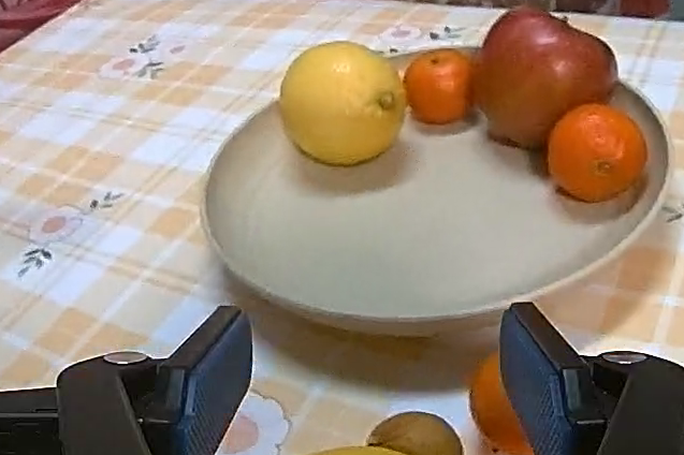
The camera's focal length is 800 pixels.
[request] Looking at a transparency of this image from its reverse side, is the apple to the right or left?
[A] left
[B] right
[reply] [A]
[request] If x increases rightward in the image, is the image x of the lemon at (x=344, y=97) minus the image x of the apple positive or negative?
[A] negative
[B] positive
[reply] [A]
